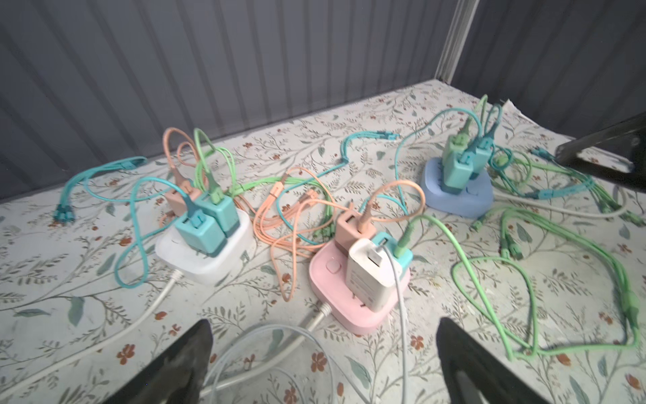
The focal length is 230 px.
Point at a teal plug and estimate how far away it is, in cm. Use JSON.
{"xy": [223, 212], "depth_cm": 26.1}
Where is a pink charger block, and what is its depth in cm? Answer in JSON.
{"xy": [328, 264], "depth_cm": 26.6}
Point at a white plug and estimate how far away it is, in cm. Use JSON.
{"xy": [368, 274], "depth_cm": 19.6}
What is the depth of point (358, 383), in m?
0.22
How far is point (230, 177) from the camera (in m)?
0.41
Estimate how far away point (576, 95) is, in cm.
51.1
